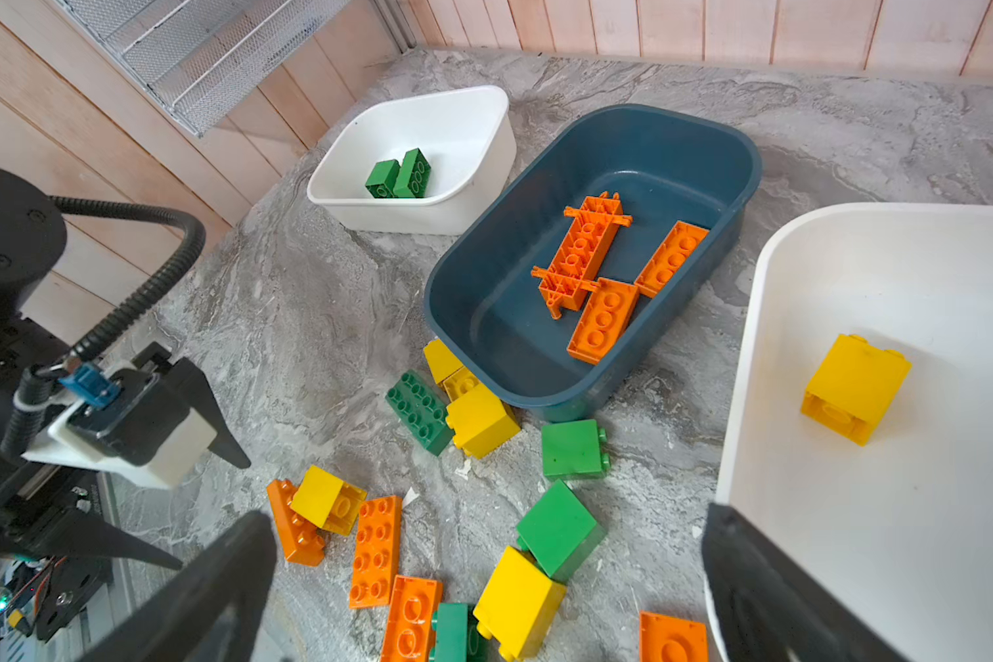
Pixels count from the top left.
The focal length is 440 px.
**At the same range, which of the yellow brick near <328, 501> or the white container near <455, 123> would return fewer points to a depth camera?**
the yellow brick

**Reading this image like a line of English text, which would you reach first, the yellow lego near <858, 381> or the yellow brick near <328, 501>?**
the yellow brick

